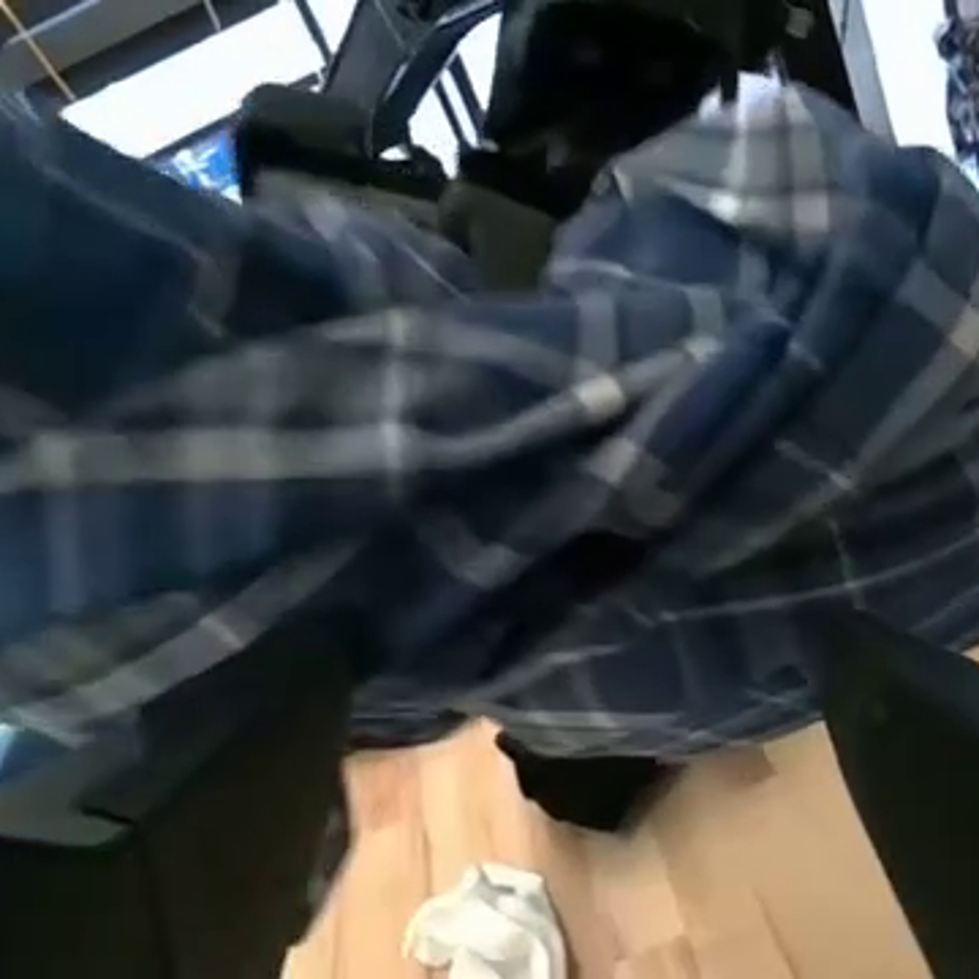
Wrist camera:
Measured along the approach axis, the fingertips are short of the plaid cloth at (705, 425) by 6mm.
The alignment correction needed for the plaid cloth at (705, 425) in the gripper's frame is 13mm to the right and 27mm up.
